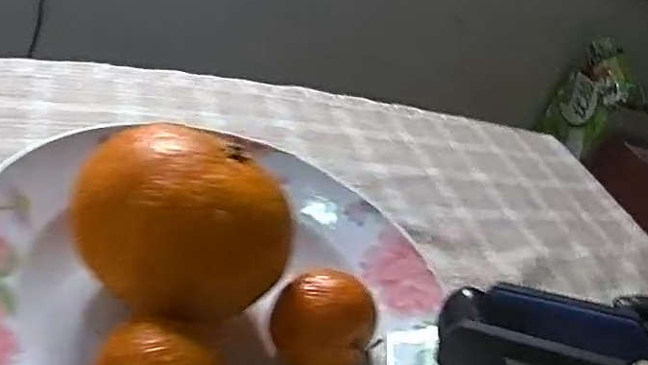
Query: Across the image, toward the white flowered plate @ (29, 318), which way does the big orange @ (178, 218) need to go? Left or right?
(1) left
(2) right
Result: (1)
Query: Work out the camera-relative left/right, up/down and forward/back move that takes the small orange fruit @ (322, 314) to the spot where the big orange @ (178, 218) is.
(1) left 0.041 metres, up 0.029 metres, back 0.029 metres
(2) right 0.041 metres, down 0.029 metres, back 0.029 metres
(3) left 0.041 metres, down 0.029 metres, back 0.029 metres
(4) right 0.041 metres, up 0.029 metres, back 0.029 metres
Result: (1)
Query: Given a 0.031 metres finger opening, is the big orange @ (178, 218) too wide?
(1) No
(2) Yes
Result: (2)
